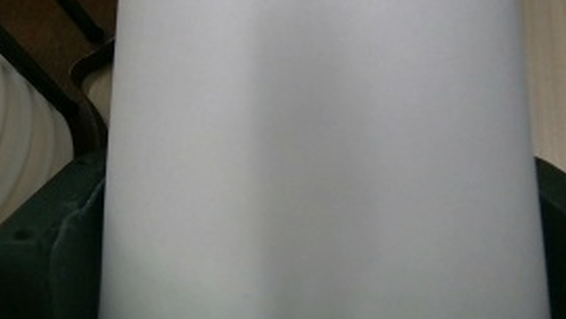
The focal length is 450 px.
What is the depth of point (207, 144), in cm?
6.0
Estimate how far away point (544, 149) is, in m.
0.17
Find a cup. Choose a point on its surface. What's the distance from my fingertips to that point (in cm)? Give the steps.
Where the fingertips would meet: at (296, 171), depth ~ 11.4 cm
Cup: at (321, 132), depth ~ 5.8 cm
Forward = object depth - fingertip depth = 5.8 - 11.4 = -5.6 cm
Right of the fingertips ~ -0.1 cm
Down from the fingertips ~ -0.9 cm
Distance = sqrt(forward**2 + right**2 + down**2) = sqrt((-5.6)**2 + (-0.1)**2 + (-0.9)**2) = 5.7 cm
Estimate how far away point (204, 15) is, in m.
0.06
